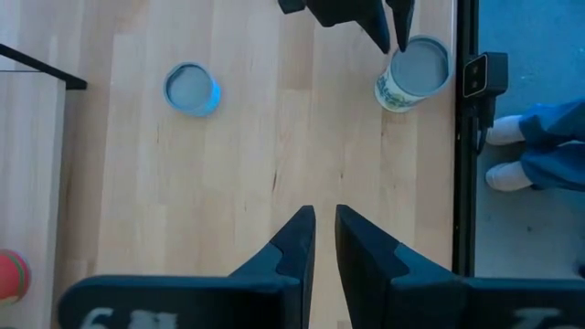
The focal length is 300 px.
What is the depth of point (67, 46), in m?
0.420
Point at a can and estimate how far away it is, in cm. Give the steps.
Pixel: (417, 74)
Edges: (379, 102), (445, 47)
Size in the image = √((445 - 379)² + (102 - 47)²) = 86 px
Actual size ≈ 9.7 cm
Distance from the camera = focal length × actual size / size in the image = 300 × 9.7 / 86 = 33.8 cm
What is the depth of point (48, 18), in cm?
42.3
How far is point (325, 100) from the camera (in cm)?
40.0
